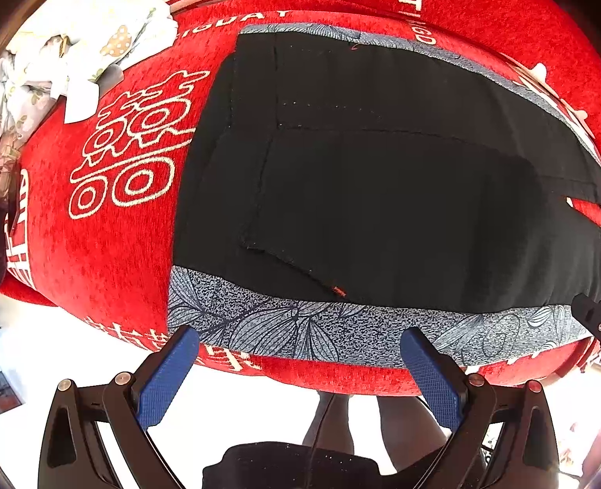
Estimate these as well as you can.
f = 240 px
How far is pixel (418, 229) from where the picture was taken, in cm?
14.8 centimeters
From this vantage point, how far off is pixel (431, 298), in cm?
14.2 centimeters
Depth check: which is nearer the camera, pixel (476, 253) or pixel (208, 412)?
pixel (476, 253)
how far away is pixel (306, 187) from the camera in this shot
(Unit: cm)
16.0 centimeters
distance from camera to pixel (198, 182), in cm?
17.1 centimeters
